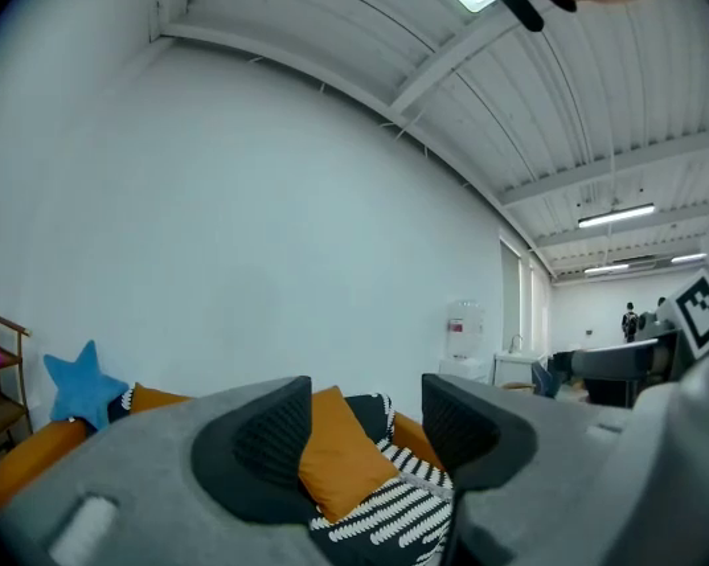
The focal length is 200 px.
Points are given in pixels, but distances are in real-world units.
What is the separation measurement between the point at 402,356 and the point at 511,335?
2338 mm

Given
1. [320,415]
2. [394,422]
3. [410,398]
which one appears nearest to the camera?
[320,415]

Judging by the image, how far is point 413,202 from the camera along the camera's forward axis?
147.4 centimetres

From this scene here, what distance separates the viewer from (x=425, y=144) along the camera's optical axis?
1479 mm

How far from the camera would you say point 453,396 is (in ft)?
0.218

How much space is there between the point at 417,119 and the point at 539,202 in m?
2.192

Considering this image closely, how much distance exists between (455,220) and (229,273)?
1.884 m

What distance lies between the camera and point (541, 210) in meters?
2.127

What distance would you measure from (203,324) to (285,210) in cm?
67.0

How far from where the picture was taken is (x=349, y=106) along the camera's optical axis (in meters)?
1.285

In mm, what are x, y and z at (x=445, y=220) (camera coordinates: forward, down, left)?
(1660, -578, -817)

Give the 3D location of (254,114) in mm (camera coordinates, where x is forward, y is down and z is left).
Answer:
(932, -1005, 617)

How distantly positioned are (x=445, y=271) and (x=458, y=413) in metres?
1.674

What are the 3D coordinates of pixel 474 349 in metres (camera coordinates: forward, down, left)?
(1.310, 0.509, -0.897)

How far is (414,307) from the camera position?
4.417 ft

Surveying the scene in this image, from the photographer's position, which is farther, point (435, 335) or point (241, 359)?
point (435, 335)

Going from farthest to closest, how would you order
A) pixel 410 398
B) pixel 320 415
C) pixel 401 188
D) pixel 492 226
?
pixel 492 226 > pixel 401 188 > pixel 410 398 > pixel 320 415

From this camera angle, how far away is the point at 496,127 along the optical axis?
1.254 metres

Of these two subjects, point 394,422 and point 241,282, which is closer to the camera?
point 241,282

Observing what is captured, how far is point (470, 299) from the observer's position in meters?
1.721

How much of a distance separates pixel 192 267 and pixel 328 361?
0.793 m

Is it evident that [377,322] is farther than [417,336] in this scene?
No

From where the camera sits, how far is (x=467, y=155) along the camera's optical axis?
1662mm
